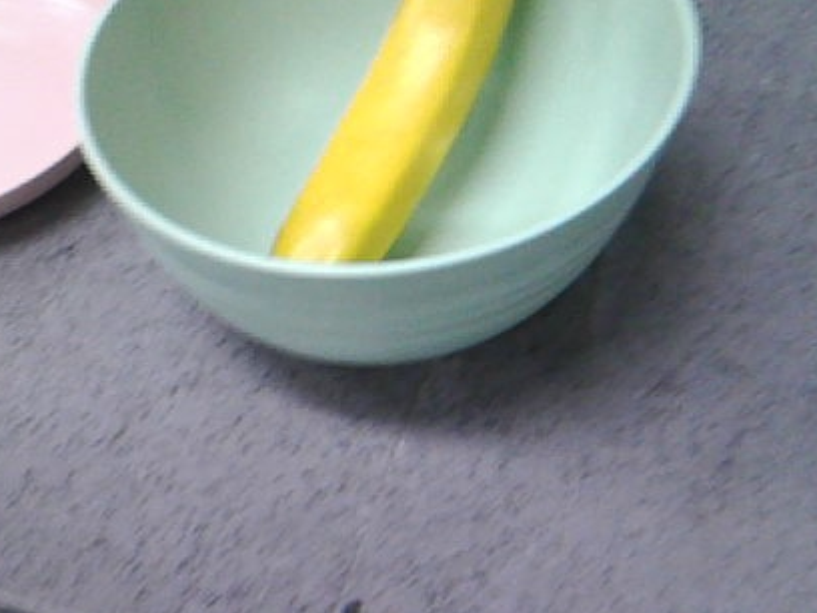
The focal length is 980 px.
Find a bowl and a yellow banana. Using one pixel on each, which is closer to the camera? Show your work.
Bowl: pixel (215, 97), depth ≈ 38.1 cm
Yellow banana: pixel (407, 115), depth ≈ 34.4 cm
Depths: 34.4 < 38.1
Answer: yellow banana
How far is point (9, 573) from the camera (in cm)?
33.3
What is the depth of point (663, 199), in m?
0.39
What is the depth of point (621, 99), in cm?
33.7
